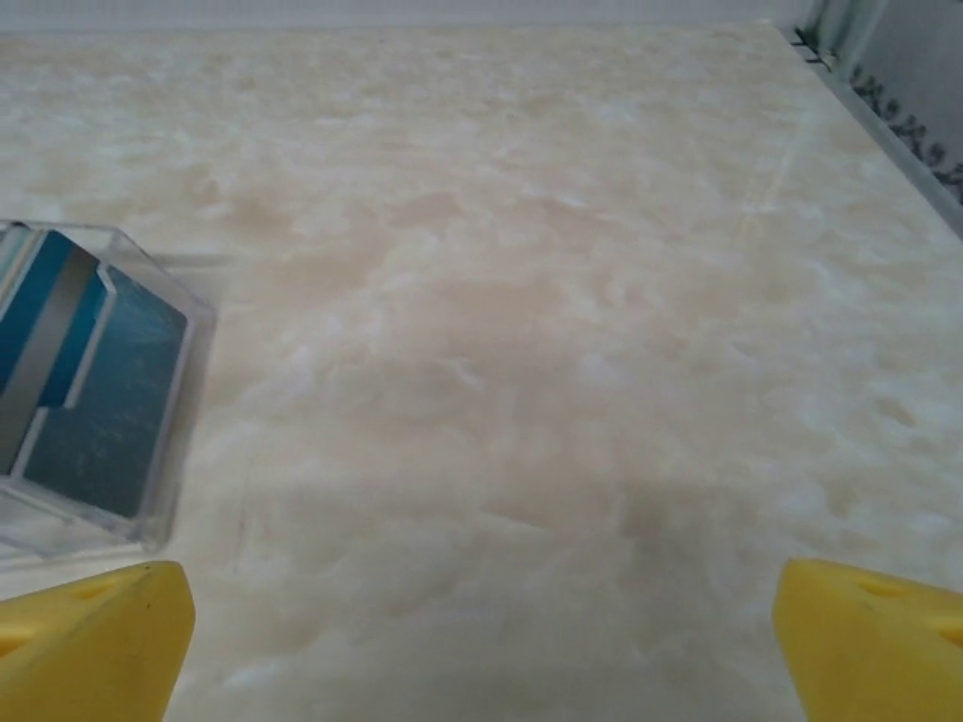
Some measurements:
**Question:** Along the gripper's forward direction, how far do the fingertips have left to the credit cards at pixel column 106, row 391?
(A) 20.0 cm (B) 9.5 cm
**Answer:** (B) 9.5 cm

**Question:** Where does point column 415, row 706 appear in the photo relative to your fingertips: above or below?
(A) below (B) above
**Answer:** (A) below

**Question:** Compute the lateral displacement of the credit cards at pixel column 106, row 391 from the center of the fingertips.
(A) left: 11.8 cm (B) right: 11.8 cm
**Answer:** (A) left: 11.8 cm

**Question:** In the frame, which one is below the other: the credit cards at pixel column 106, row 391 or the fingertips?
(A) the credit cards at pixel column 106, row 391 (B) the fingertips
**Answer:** (B) the fingertips

